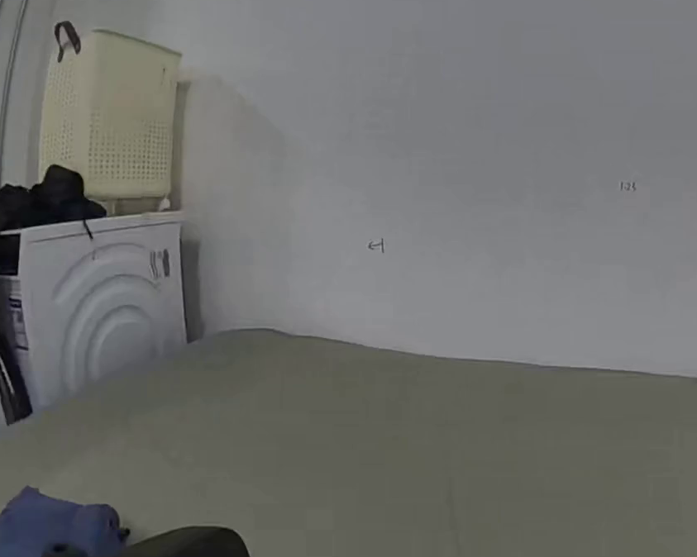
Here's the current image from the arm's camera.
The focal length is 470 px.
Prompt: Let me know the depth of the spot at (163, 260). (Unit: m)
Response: ~1.34 meters

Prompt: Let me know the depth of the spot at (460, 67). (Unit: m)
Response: ~1.12 meters

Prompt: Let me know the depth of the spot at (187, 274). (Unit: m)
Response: ~1.57 meters

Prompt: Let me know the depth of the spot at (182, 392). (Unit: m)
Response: ~0.92 meters

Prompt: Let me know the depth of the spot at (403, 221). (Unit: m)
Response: ~1.23 meters

